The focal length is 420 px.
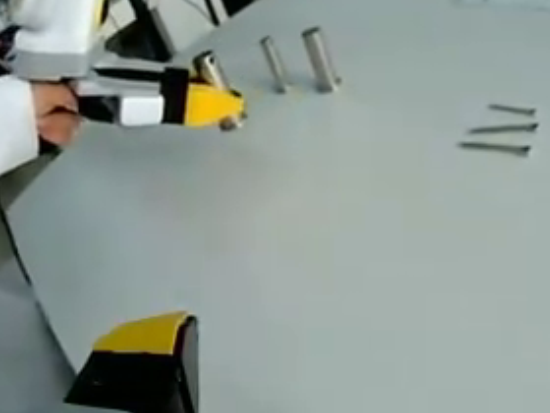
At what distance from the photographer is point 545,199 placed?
21.8 cm

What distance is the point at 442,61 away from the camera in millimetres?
366

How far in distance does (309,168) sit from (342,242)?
8.6 centimetres

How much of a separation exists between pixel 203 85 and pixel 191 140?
14.4 cm

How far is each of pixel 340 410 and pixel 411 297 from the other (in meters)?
0.074

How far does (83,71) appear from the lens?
0.260 meters

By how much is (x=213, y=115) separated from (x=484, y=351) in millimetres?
237

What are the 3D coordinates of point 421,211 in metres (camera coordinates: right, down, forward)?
(0.093, 0.004, 0.255)

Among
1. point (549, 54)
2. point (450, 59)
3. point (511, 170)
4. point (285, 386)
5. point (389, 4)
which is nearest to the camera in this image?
point (285, 386)

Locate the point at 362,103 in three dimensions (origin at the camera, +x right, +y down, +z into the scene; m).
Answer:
(0.079, -0.094, 0.367)

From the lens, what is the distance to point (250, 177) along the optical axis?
35.4cm

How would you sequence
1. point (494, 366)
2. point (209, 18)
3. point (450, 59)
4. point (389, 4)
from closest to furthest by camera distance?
1. point (494, 366)
2. point (450, 59)
3. point (389, 4)
4. point (209, 18)

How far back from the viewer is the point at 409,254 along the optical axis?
23.8 centimetres

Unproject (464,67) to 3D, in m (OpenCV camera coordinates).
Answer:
(0.174, -0.128, 0.344)

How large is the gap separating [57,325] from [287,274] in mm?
221

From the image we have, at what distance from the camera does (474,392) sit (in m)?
0.168

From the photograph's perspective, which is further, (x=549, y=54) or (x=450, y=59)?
(x=450, y=59)

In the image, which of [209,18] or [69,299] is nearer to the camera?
[69,299]

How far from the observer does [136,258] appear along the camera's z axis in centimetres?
34.1

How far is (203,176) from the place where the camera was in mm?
384

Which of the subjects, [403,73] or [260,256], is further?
[403,73]

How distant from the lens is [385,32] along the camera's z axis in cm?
45.7

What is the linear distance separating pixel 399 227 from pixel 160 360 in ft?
0.630
